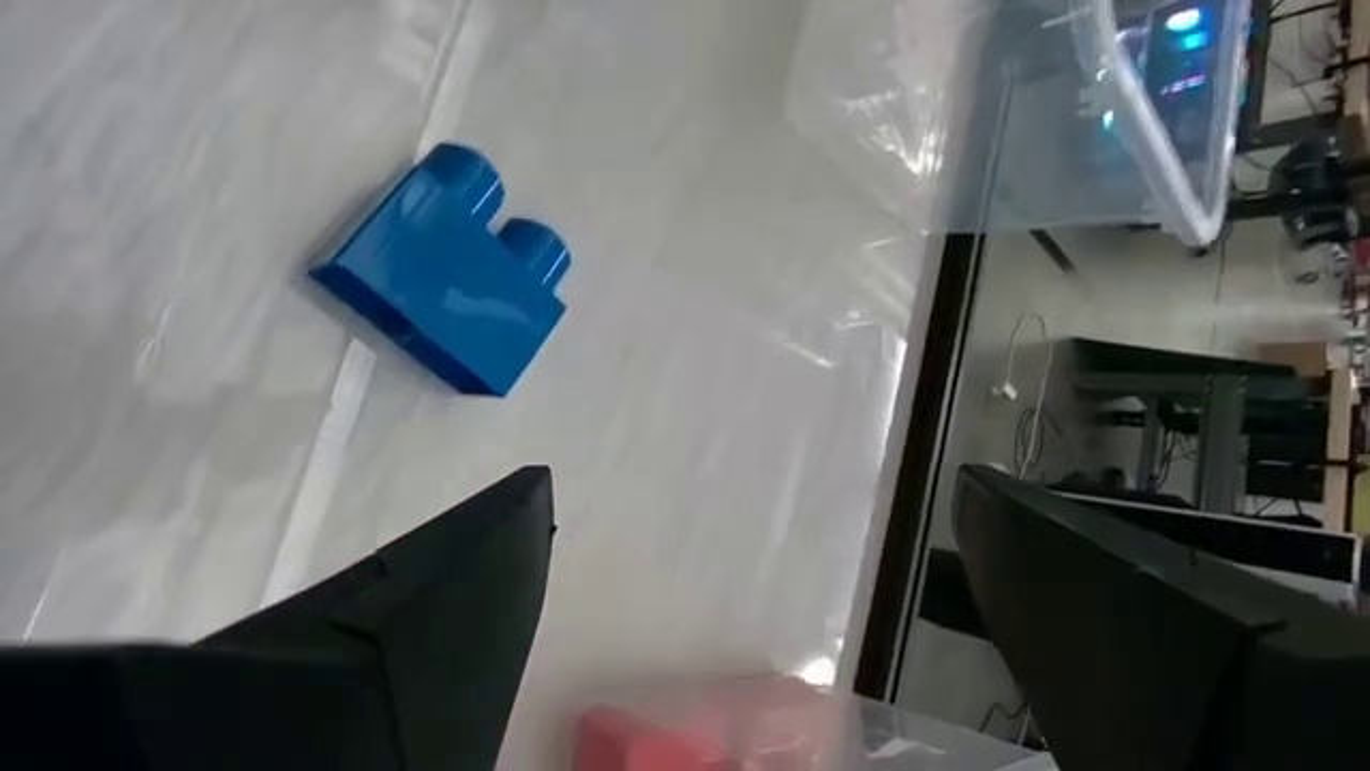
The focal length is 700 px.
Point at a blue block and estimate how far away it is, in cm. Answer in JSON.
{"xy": [448, 270], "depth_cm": 20.5}
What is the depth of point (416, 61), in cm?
22.7
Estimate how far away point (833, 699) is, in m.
0.325
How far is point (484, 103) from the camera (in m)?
0.243
